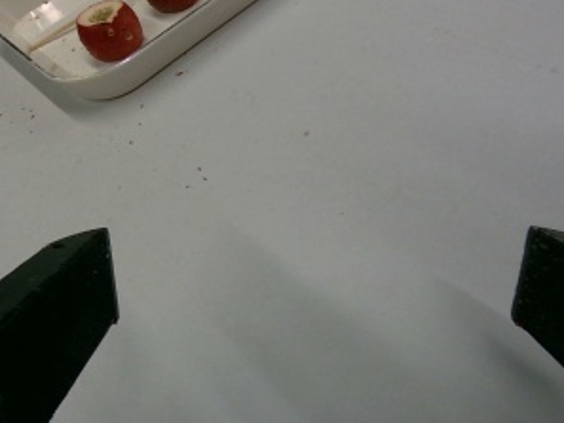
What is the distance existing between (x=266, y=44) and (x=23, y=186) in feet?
0.421

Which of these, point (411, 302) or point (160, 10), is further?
point (160, 10)

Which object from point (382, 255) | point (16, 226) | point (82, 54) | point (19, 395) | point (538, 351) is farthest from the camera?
point (82, 54)

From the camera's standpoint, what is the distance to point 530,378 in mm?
102

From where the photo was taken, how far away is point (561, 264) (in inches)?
2.96

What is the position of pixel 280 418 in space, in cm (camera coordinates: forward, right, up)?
(10.6, -0.1, -5.4)

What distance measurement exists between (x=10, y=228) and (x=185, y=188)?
74 millimetres

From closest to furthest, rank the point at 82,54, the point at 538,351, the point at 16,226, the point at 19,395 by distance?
the point at 19,395
the point at 538,351
the point at 16,226
the point at 82,54

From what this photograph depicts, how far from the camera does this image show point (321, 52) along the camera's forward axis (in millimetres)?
188

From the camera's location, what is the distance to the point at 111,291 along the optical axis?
0.291 ft

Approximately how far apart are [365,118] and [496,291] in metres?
0.079

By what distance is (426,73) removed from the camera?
0.169 metres

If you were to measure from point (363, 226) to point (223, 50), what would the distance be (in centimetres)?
12.4

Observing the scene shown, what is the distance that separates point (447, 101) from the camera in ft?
0.518

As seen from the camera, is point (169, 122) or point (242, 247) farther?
point (169, 122)

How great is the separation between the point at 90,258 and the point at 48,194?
0.108m

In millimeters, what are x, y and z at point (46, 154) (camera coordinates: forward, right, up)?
(184, -107, 26)

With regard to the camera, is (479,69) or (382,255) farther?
(479,69)

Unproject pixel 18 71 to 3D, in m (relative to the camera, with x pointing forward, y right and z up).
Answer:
(0.231, -0.151, 0.080)

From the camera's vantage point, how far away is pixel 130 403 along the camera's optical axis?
0.115m

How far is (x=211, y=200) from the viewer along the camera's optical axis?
152 mm

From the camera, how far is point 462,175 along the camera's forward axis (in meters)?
0.138

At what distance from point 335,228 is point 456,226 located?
0.122 feet
